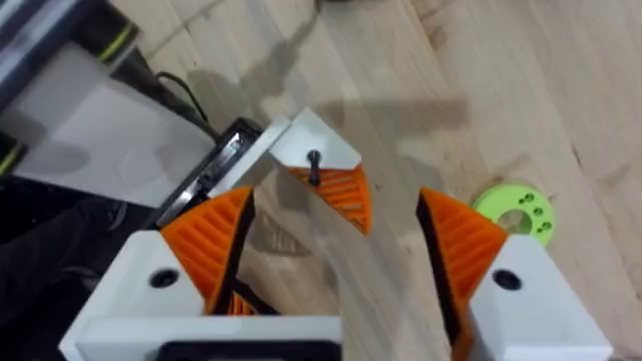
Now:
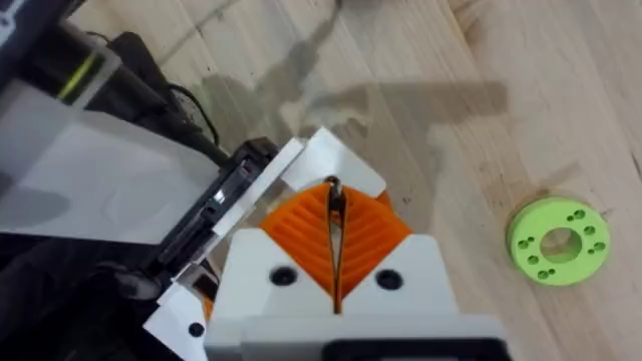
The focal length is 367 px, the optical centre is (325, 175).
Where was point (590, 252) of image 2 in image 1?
[539, 231]
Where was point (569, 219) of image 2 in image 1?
[520, 201]
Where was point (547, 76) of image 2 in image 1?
[500, 77]
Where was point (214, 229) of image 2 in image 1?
[209, 194]
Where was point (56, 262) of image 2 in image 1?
[20, 266]
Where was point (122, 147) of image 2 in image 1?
[140, 113]
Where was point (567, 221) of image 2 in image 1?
[519, 203]
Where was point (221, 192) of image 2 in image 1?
[215, 161]
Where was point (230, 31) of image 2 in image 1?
[216, 29]
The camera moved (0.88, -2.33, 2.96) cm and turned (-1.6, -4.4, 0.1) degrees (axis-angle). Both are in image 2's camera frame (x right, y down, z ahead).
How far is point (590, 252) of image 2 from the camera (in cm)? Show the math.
Same point in image 1: (539, 231)
Lens distortion: small
Without the rotation = (539, 231) rotated by (1.6, 4.4, -0.1) degrees = (578, 223)
Disparity in y = 223 - 252 = -29 px
Pixels from centre = 223 - 175 = 48 px
Depth = (focal length · move down - pixels from centre · move ahead) / disparity = (367 · (-2.33) - 48 · 2.96) / (-29) = (-855.11 - 142.08) / (-29) = -997.19 / (-29) = 34.4 cm
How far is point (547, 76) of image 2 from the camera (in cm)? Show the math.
Same point in image 1: (500, 77)
Lens distortion: small
Without the rotation = (500, 77) rotated by (1.6, 4.4, -0.1) degrees = (537, 61)
Disparity in y = 61 - 76 = -15 px
Pixels from centre = 61 - 175 = -114 px
Depth = (focal length · move down - pixels from centre · move ahead) / disparity = (367 · (-2.33) - (-114) · 2.96) / (-15) = (-855.11 - (-337.44)) / (-15) = -517.67 / (-15) = 34.5 cm
